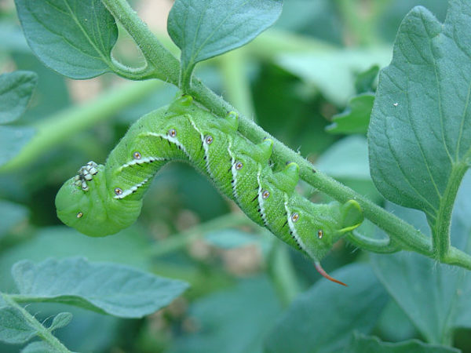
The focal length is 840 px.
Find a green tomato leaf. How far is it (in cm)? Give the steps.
Location: (95, 285)
Opposite edges: (13, 276), (178, 295)
Apparent size = √((178 − 13)² + (295 − 276)²) = 166 px
Actual size ≈ 3.6 cm
Depth = focal length × actual size ÷ apparent size = 840 × 3.6 ÷ 166 = 18.2 cm
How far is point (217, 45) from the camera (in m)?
0.158
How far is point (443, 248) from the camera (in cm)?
16.5
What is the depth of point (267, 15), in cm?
15.9
